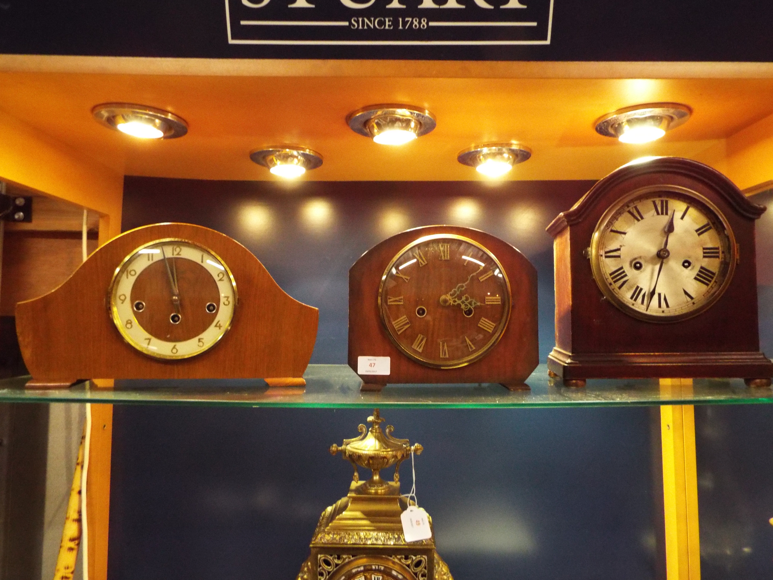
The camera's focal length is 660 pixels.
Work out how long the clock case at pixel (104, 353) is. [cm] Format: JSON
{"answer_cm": 36.0}

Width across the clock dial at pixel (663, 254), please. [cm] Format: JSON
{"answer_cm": 17.5}

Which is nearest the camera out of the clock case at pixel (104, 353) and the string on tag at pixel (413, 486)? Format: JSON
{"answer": "clock case"}

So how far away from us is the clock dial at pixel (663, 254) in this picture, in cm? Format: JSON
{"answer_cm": 78.9}

